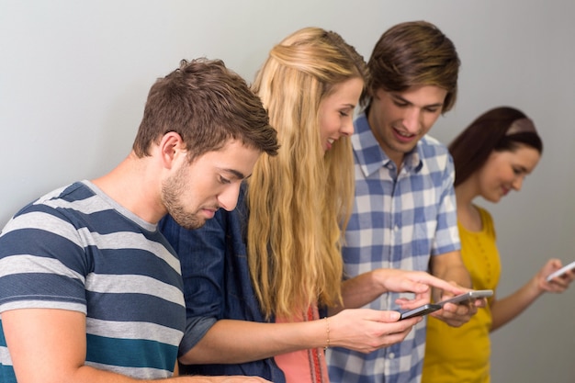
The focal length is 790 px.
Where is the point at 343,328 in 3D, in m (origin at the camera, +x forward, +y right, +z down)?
(1.66, 0.12, 0.29)

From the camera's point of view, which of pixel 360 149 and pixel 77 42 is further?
pixel 360 149

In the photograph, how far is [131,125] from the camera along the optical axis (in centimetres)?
163

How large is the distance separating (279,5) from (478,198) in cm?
143

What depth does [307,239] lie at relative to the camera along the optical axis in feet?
5.56

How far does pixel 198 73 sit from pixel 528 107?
82.9 inches

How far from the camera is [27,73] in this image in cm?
140

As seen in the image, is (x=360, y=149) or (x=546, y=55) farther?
(x=546, y=55)

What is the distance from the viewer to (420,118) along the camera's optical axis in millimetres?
2029

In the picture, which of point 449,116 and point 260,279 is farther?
point 449,116

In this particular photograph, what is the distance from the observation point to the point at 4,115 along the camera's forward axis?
1.38 m

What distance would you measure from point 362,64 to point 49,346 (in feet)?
3.16

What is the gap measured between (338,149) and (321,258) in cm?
26

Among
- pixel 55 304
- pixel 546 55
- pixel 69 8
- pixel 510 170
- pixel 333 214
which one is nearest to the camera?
pixel 55 304

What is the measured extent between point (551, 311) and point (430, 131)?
1.26 m

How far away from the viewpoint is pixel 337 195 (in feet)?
6.07

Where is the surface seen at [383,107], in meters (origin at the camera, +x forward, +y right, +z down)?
(2.07, 0.25, -0.22)

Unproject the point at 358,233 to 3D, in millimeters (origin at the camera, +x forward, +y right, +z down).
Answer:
(2061, 185, 110)

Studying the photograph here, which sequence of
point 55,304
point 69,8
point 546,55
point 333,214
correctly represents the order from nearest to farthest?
point 55,304, point 69,8, point 333,214, point 546,55

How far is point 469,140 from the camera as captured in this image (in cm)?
258

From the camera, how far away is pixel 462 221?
8.21ft

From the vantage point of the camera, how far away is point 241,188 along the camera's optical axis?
1.62 metres

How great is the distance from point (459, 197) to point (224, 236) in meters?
1.16
